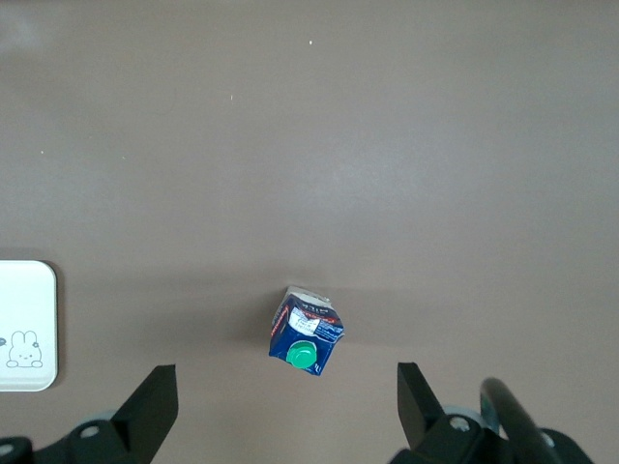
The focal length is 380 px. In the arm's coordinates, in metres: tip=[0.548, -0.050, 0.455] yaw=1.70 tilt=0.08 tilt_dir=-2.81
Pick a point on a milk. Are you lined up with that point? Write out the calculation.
Milk: pixel (307, 331)
Going straight down, the gripper lands at: (307, 258)
Offset right in the picture ≈ 0.003 m
Offset up in the picture ≈ -0.062 m
Picture right, in the arm's axes = (cos(yaw), sin(yaw)) = (cos(1.70), sin(1.70)) = (-0.129, 0.992)
Picture up, in the arm's axes = (-sin(yaw), cos(yaw)) = (-0.992, -0.129)
Move = offset right × picture right + offset up × picture up = 0.003 × (-0.129, 0.992) + (-0.062) × (-0.992, -0.129) = (0.061, 0.011) m
New position = tip + move = (0.548, -0.050) + (0.061, 0.011) = (0.609, -0.039) m
Length of the move = √(0.061² + 0.011²) = 0.062 m
Lined up (within 0.02 m)? 0.062 ≥ 0.02, so no
